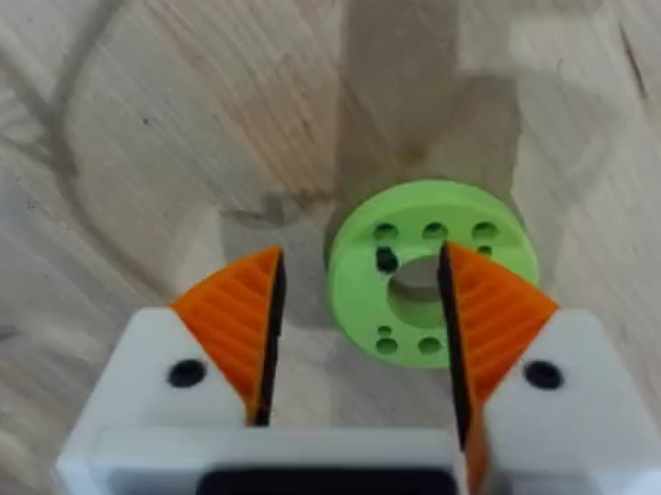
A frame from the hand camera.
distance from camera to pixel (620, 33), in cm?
Roughly 18.1 cm.
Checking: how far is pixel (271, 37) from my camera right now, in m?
It's 0.189 m away.
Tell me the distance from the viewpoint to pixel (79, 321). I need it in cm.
The depth is 26.0 cm.
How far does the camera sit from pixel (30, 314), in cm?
I'd estimate 25.9 cm.
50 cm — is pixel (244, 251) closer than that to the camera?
Yep.
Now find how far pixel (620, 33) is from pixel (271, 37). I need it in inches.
~4.9 in
